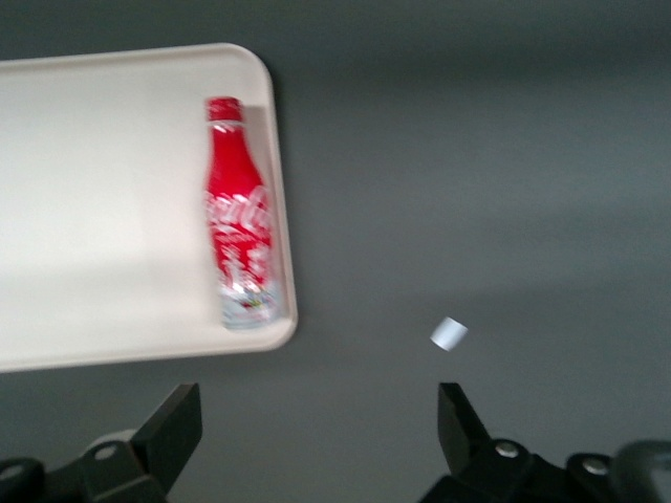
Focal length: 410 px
**Range to the bottle?**
326mm

